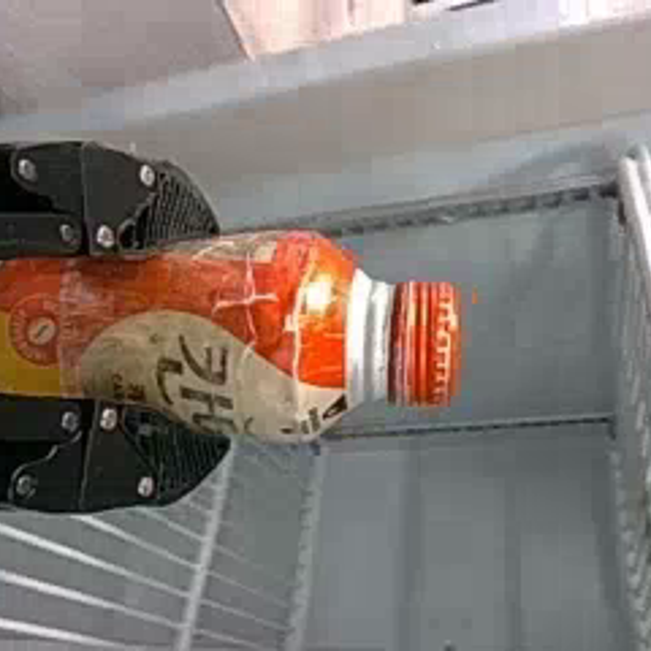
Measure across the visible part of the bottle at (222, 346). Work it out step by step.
Actual size ≈ 4.9 cm
Edges: (222, 237), (222, 432)
Size in pixels = 432 − 237 = 195 px
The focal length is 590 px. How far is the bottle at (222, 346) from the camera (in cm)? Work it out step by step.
Depth = focal length × actual size ÷ size in pixels = 590 × 4.9 ÷ 195 = 14.8 cm
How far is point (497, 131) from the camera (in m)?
0.29
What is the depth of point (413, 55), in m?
0.27
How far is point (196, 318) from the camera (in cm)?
13.8
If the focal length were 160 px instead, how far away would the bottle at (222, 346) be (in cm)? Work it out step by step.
Depth = focal length × actual size ÷ size in pixels = 160 × 4.9 ÷ 195 = 4.0 cm
